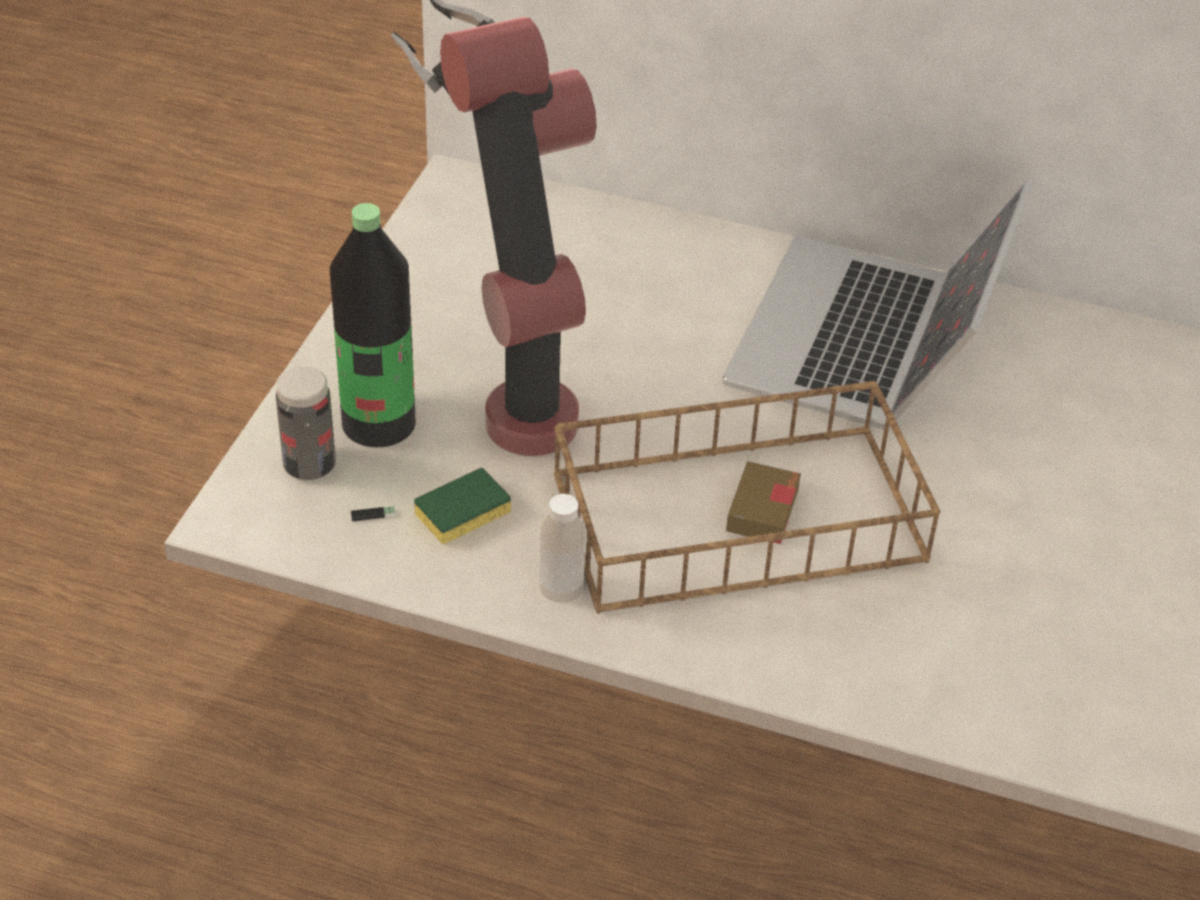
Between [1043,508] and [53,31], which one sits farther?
[53,31]

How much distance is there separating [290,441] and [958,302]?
0.811 m

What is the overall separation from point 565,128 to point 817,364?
1.570ft

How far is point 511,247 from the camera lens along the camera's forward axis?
2.156 m

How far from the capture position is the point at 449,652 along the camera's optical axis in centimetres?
289.5

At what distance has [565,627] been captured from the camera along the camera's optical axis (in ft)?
6.948

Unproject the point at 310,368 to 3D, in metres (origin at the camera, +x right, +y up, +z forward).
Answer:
(-0.325, 0.092, 2.211)

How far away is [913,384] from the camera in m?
2.326

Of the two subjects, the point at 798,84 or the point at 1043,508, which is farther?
the point at 798,84

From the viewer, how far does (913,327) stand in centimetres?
247.9

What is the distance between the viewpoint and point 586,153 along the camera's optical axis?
2651 millimetres

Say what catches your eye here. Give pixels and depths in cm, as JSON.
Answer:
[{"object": "jar", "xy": [305, 423], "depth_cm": 219.7}, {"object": "bottle", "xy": [373, 334], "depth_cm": 218.9}]

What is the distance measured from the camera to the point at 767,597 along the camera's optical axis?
215.8 cm

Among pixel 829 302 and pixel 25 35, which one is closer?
pixel 829 302

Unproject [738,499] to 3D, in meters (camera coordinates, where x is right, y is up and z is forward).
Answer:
(0.157, -0.056, 2.228)

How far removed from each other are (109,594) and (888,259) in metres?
1.265

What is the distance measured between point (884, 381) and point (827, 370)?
0.071 metres

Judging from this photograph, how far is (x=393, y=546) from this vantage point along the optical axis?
2.195 meters
